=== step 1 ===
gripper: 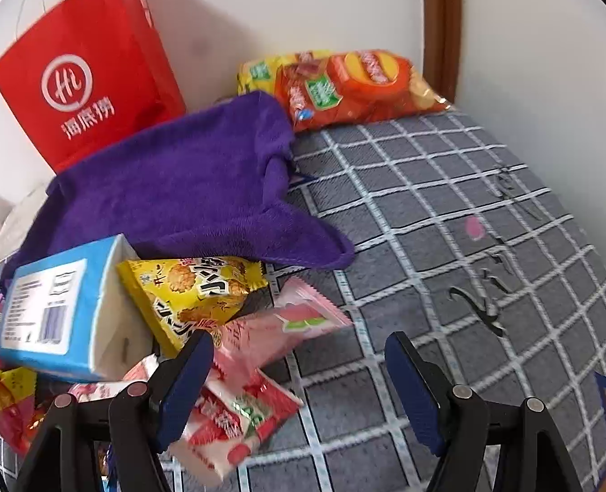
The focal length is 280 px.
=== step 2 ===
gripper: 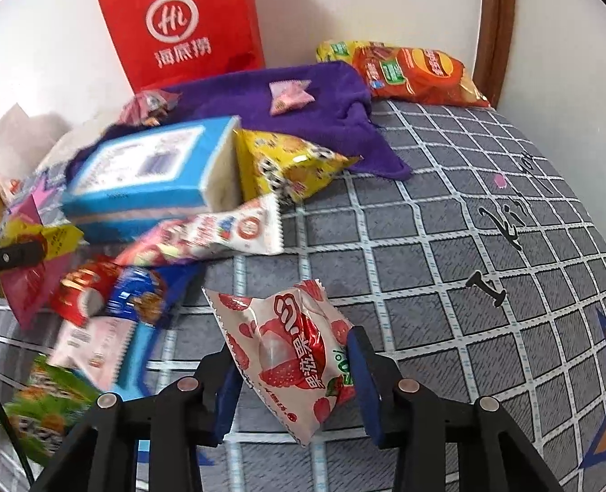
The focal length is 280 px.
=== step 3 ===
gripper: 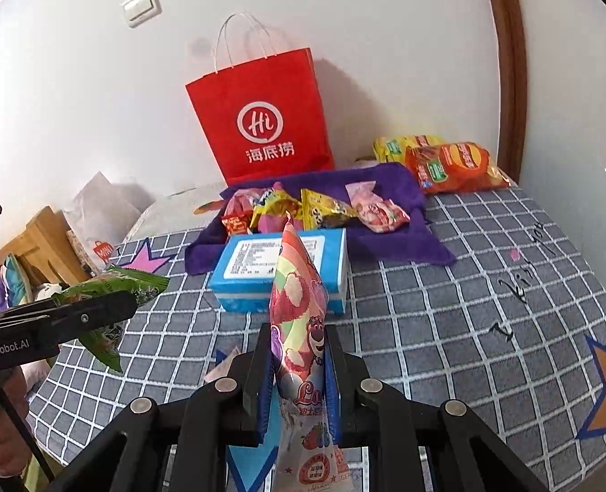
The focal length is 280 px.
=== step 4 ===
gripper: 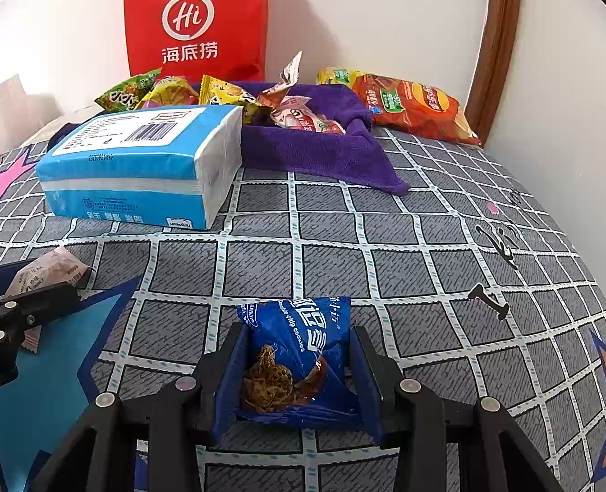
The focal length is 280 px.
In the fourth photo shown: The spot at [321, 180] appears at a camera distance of 8.9 inches.
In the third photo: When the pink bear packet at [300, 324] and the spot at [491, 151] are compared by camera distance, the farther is the spot at [491, 151].
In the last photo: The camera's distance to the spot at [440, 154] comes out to 12.4 inches.
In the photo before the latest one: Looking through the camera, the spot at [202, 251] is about 16.2 inches away.
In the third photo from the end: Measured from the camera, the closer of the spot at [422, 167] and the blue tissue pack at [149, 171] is the blue tissue pack at [149, 171].
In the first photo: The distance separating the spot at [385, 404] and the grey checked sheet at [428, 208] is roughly 5.8 inches.
